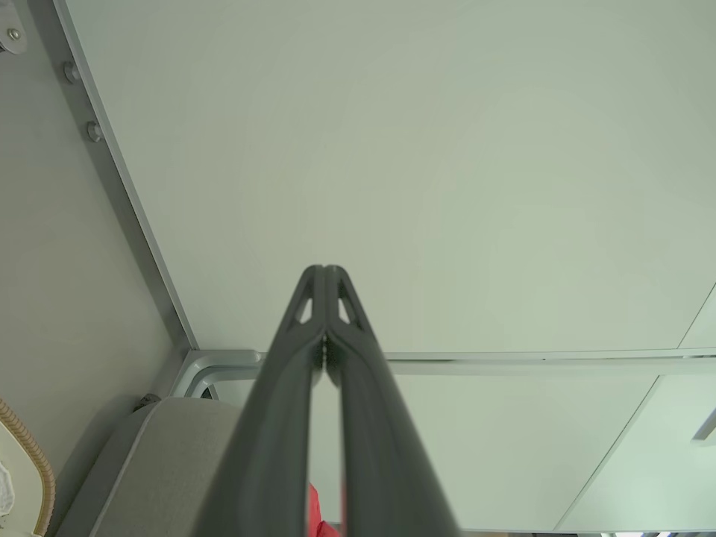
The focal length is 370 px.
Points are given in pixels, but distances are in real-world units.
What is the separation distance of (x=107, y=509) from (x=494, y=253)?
75.6 centimetres

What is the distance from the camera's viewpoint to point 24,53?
46.0 centimetres

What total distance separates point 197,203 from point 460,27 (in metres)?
0.51

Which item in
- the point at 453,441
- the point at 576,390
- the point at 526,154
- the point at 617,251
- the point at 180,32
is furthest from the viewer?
the point at 453,441

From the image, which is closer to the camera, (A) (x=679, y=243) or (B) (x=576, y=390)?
(A) (x=679, y=243)

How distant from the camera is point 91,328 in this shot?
0.60m

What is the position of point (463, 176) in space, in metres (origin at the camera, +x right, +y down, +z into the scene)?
(0.173, -0.153, 0.623)

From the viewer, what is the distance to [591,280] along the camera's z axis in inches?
28.65

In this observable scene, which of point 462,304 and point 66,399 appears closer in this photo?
point 66,399

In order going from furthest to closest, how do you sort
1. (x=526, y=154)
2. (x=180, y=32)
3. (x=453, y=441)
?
(x=453, y=441) → (x=526, y=154) → (x=180, y=32)

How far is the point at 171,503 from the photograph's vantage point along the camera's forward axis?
49.8 centimetres

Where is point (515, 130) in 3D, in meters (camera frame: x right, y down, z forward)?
(0.238, -0.209, 0.574)

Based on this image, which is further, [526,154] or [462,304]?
[462,304]

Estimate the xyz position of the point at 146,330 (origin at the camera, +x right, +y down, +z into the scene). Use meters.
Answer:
(-0.468, 0.140, 0.765)

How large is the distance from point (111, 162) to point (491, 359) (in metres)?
0.91

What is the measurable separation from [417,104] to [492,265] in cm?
33.8

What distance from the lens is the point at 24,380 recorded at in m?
0.46

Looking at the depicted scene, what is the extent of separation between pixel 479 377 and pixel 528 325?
15.8cm

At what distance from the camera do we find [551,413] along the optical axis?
0.92m

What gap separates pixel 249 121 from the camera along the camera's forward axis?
0.56m

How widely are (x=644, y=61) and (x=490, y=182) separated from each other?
0.802 ft

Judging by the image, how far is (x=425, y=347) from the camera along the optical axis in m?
0.88

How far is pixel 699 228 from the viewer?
64.8 centimetres
